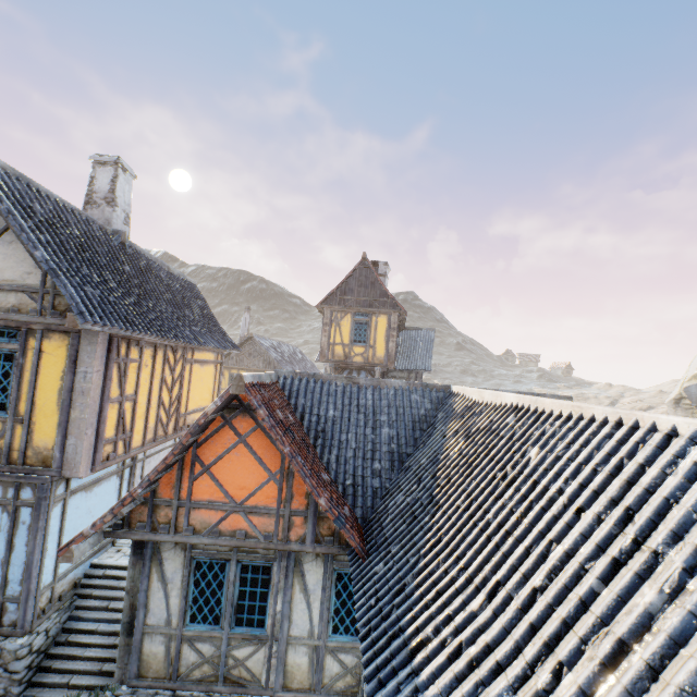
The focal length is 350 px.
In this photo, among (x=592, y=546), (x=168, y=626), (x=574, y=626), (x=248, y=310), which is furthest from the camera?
(x=248, y=310)

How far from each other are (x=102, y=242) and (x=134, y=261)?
1424 millimetres

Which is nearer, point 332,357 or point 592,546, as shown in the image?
point 592,546

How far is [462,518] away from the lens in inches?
176

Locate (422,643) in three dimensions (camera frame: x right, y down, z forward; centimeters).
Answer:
(72, 290, 343)

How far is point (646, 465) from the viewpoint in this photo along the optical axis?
3.02 m

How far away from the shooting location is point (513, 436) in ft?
16.7

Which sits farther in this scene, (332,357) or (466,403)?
(332,357)

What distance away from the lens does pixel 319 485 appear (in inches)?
234

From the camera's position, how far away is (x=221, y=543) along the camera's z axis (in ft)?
20.2

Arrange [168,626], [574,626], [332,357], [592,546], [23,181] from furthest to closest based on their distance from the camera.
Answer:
1. [332,357]
2. [23,181]
3. [168,626]
4. [592,546]
5. [574,626]

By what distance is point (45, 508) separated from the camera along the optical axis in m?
6.86

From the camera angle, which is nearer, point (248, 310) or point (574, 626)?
point (574, 626)

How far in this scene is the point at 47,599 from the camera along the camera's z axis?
281 inches

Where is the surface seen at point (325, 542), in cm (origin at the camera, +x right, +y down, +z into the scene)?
(-42, 347, 623)

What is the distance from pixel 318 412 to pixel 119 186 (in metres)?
9.30

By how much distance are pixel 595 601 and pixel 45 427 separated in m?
9.05

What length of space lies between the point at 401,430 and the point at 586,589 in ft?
18.2

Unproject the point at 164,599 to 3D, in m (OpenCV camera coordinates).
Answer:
(-3.49, 4.77, 6.62)

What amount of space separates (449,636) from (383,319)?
1625 cm

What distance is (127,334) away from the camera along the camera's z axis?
24.3ft

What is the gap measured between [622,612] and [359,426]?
5998 millimetres

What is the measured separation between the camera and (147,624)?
659cm
